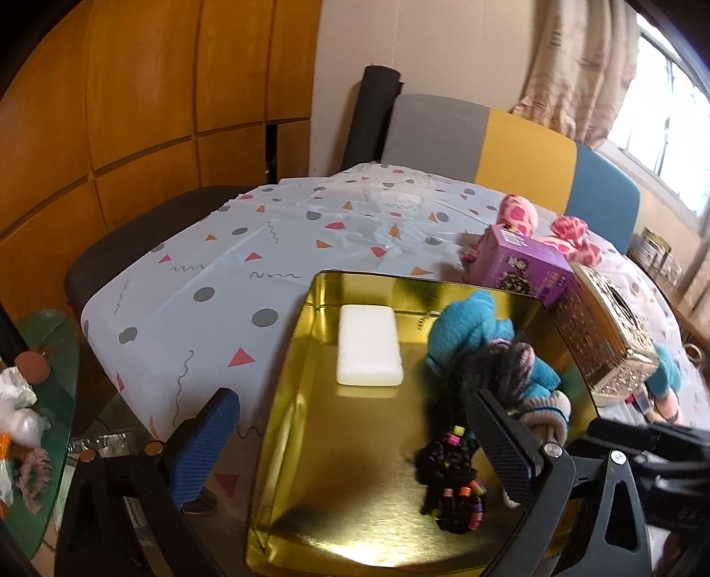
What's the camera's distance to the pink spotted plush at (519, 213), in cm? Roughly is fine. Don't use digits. thirty-five centimetres
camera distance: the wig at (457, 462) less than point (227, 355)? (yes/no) yes
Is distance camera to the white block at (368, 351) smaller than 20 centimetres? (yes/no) no
